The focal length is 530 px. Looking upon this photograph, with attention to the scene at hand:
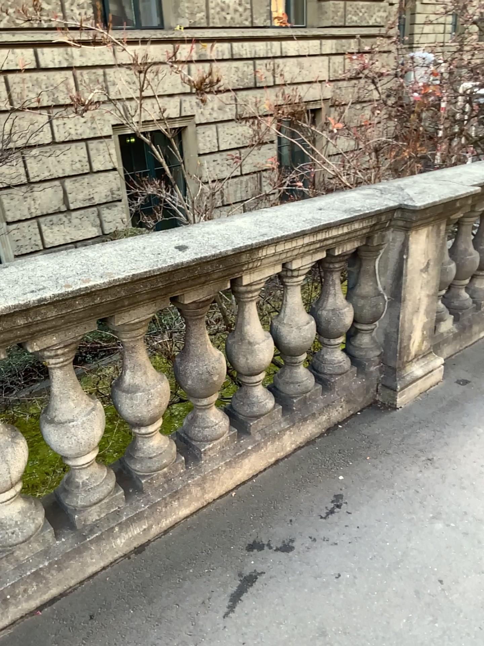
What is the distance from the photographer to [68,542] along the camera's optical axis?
1.74 metres

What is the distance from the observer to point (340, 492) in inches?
84.5

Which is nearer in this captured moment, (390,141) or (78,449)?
(78,449)

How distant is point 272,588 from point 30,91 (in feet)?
6.56

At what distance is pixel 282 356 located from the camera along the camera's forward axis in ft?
7.65

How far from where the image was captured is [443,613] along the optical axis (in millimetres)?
1663

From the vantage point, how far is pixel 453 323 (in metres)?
3.04

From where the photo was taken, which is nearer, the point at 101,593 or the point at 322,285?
the point at 101,593

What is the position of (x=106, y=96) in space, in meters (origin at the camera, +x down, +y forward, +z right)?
(-0.90, 2.18, -0.55)

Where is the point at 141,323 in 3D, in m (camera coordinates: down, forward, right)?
(0.02, 1.72, -0.32)

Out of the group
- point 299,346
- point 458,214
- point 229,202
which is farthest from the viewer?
point 229,202

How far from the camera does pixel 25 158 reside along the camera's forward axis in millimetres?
2070

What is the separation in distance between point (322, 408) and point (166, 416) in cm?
73

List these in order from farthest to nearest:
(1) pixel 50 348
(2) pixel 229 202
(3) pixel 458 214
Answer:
1. (2) pixel 229 202
2. (3) pixel 458 214
3. (1) pixel 50 348

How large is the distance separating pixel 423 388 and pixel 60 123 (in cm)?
216

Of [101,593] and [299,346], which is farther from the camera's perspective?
[299,346]

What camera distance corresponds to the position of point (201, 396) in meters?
2.01

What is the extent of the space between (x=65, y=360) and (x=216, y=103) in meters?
1.64

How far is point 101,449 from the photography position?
1838 millimetres

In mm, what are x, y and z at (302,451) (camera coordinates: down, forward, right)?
(612, 2402, 278)

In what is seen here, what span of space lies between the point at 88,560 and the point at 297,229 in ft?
4.43

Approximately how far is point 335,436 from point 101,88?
6.01 feet

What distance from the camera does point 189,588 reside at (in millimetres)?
1757
